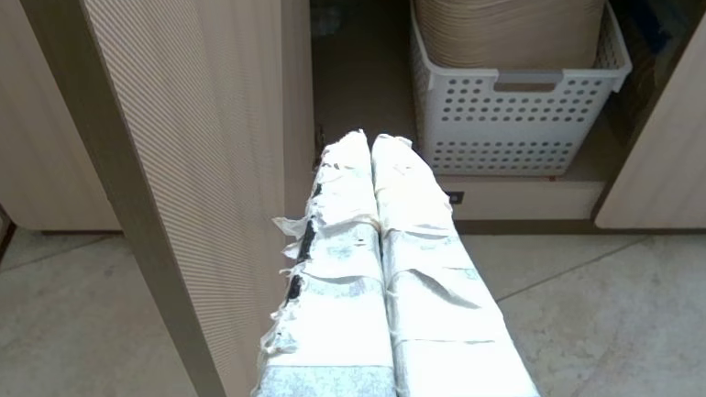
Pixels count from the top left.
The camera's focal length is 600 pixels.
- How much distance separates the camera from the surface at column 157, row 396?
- 74.2 cm.
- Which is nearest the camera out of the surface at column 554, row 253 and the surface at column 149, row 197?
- The surface at column 149, row 197.
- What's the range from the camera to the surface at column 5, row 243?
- 88.3 cm.
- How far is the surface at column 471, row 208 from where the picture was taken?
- 87.3 cm.
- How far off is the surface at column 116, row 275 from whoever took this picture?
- 85.5 cm.
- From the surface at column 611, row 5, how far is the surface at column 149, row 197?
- 88.7 cm.
